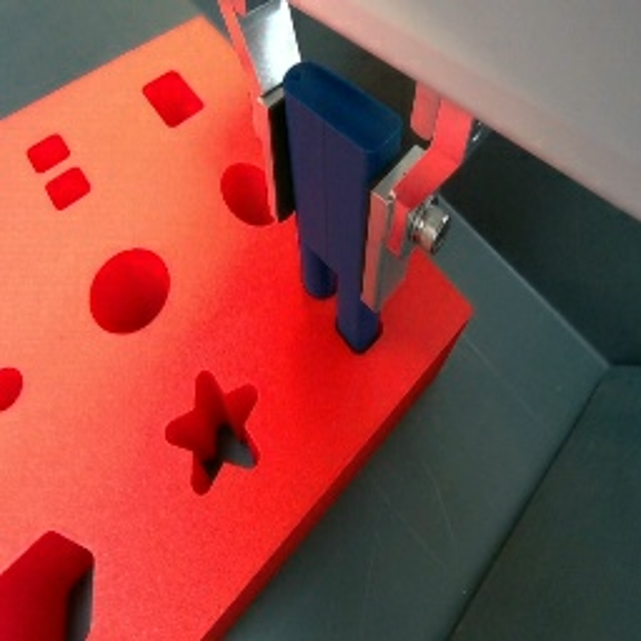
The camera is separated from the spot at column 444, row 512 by 192mm.
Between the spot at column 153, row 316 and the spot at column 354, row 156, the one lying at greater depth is the spot at column 153, row 316.
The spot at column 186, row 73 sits 236mm from the camera.
